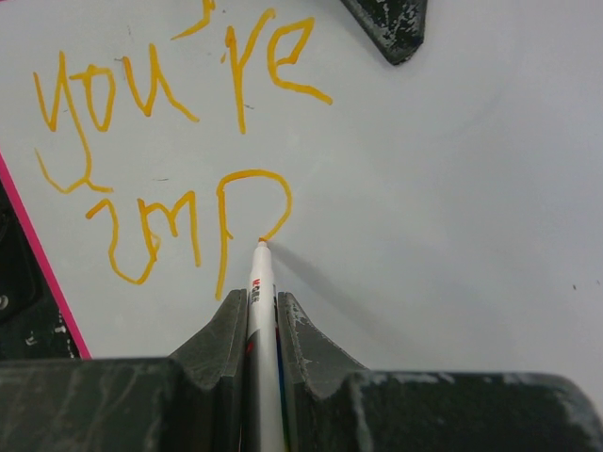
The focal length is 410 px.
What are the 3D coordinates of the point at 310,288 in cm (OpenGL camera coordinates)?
(0.4, -2.9, -19.0)

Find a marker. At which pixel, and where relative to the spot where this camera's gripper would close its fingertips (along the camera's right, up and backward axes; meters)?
(260, 269), offset (-0.002, 0.012, -0.005)

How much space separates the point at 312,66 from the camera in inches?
5.91

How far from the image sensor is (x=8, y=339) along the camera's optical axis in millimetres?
344

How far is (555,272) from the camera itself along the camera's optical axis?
0.562 feet

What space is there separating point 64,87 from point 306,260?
127 millimetres

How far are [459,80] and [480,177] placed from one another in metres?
0.037

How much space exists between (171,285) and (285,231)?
0.069 metres

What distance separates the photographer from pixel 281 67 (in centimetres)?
15.2

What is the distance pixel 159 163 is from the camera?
0.175 meters

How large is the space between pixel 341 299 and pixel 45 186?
0.151m

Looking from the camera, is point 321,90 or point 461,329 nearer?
point 321,90

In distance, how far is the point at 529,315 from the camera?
18.0 cm

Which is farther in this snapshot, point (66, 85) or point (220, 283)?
point (220, 283)

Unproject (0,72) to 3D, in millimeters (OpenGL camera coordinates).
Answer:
(-128, 65, -164)

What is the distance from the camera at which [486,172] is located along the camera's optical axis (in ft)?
0.520

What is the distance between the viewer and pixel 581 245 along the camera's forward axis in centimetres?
16.5

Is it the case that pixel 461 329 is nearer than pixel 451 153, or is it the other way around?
pixel 451 153
